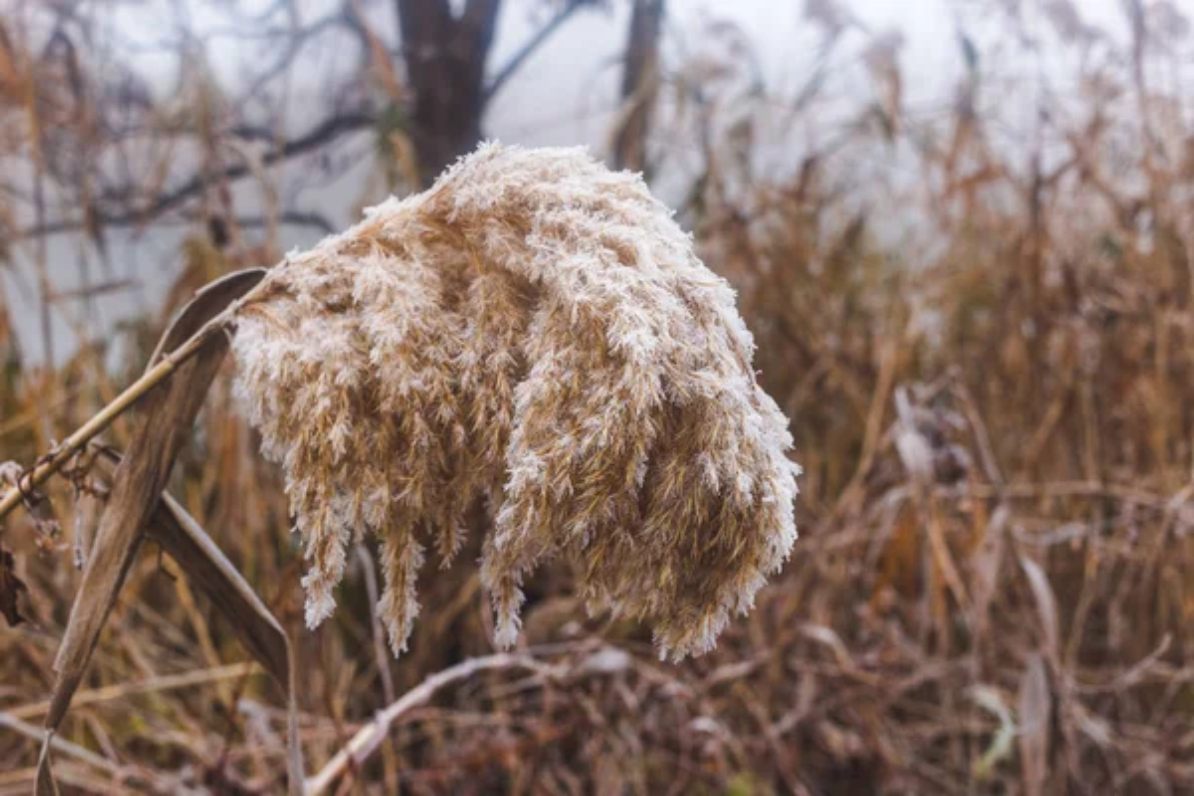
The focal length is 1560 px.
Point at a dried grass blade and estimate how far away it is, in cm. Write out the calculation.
Location: (233, 609)
Edges: (166, 494), (301, 789)
Span in pixels = sqrt((301 - 166)^2 + (789 - 494)^2) = 324 px
Actual span: about 11.5 cm
Depth = focal length * actual span / span in pixels = 1560 * 11.5 / 324 = 55.4 cm
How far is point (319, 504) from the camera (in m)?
0.454
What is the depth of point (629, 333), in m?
0.424
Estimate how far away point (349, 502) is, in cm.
45.4
